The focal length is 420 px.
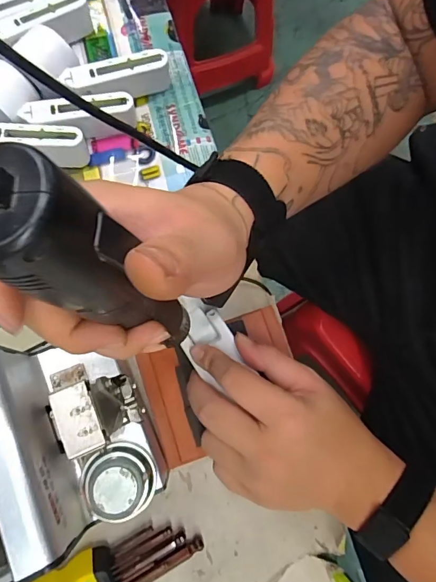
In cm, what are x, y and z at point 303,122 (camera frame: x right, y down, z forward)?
(5.4, -10.7, 26.2)

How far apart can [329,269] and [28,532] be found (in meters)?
0.385

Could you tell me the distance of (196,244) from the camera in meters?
0.158

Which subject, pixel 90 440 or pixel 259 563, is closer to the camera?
pixel 90 440

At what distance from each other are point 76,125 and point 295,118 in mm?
242

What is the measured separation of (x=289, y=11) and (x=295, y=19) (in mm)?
37

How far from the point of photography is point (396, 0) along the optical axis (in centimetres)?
28.9

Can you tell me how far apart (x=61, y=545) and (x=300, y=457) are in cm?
14.8

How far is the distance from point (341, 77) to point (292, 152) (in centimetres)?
7.2

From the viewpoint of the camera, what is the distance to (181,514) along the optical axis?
36.2 cm

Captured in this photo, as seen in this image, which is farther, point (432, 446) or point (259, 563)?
point (432, 446)

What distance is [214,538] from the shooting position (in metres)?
0.361

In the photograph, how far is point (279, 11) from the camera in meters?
1.499

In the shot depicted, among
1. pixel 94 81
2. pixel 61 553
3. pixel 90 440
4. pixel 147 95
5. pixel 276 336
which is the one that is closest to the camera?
pixel 61 553

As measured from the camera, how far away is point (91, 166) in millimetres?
434

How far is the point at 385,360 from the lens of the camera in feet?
1.556

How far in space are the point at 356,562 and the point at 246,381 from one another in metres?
0.204

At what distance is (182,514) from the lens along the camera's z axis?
0.362m

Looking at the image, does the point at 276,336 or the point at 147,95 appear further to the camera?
the point at 147,95

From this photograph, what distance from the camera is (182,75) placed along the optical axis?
0.462m

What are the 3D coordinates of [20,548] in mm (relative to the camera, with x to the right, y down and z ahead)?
(-102, 133, 220)

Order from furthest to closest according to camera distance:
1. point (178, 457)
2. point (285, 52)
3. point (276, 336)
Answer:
point (285, 52) > point (276, 336) > point (178, 457)

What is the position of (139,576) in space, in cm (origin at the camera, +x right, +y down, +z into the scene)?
(-6.2, 22.4, 33.7)
